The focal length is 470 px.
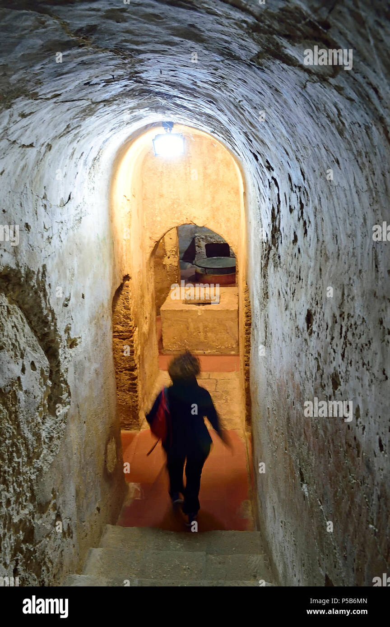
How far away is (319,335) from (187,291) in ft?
26.6

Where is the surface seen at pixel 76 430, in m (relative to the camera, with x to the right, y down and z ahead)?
(-0.89, 0.88, 3.52)

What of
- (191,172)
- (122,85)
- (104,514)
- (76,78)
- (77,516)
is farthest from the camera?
(191,172)

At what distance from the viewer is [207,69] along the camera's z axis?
2.16 meters

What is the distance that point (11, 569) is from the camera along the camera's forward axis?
2361 mm

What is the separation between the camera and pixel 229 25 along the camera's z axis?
152 centimetres

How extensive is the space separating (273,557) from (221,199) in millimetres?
4970

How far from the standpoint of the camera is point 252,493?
4.93 m

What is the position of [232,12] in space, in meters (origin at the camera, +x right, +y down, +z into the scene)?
(0.11, -0.89, 1.39)

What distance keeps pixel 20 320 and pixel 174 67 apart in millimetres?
1570

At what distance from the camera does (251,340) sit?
205 inches

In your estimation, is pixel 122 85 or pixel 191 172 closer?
pixel 122 85

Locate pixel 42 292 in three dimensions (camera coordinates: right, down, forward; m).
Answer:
(-0.97, -0.13, 2.99)

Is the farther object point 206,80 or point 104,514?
point 104,514

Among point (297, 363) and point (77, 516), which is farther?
point (77, 516)

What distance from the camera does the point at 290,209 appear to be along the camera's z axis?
2.47 metres

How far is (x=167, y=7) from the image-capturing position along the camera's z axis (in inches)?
59.4

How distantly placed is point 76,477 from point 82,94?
2600 mm

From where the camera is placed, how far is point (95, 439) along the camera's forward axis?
4.06 m

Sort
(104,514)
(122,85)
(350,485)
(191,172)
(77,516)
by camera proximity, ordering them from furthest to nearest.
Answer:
(191,172) → (104,514) → (77,516) → (122,85) → (350,485)

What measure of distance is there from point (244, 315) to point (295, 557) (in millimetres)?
3743

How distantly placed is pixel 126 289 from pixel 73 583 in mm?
3624

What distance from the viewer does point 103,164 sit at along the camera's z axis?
15.1 feet
